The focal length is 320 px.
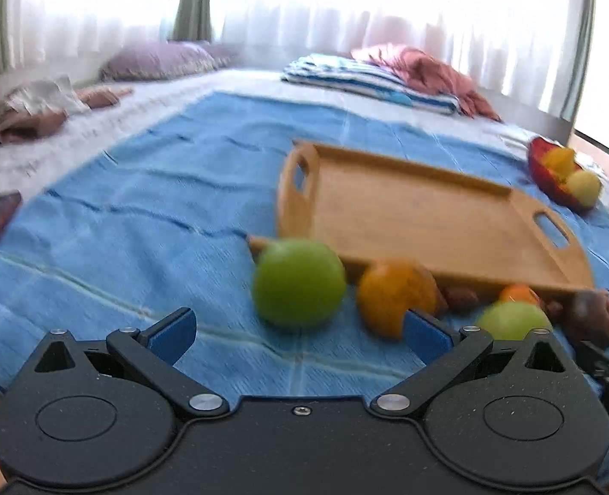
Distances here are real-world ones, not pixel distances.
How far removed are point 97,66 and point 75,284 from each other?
1.315 m

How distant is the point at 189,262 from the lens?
23.0 centimetres

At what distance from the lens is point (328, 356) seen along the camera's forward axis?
0.179m

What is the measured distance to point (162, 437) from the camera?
0.047 meters

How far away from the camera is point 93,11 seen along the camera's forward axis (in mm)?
739

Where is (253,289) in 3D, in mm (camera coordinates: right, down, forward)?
(-30, 25, 185)

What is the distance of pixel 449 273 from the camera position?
22.4 cm

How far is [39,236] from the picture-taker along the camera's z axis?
0.217m

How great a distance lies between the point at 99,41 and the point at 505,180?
4.605 feet

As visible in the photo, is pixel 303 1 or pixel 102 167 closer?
pixel 102 167

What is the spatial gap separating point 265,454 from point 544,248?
40.6 centimetres

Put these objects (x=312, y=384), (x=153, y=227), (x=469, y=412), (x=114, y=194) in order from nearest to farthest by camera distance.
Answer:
(x=469, y=412) < (x=312, y=384) < (x=153, y=227) < (x=114, y=194)

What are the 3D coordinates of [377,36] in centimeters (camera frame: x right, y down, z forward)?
(38.9, -109.9, 137.9)

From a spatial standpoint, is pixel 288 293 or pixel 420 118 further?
pixel 420 118

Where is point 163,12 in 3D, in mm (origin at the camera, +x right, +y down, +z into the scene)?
(-720, -1187, 1181)

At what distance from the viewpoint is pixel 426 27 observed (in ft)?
4.304

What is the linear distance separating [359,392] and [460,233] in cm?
22.6

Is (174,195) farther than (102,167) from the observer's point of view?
No

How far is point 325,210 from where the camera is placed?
309 mm

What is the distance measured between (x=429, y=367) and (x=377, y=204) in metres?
0.277

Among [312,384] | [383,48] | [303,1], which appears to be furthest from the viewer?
[303,1]

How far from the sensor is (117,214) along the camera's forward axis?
0.264 metres

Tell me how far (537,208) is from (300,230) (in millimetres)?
352
